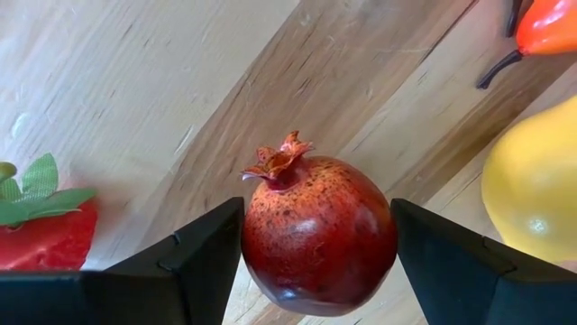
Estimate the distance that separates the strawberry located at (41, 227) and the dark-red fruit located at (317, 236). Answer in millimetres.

Around 84 mm.

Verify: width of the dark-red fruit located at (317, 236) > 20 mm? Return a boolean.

True

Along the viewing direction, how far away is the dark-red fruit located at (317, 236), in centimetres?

The dark-red fruit located at (317, 236) sits about 7.4 cm away.

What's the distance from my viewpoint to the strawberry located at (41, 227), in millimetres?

Maybe 88 mm.

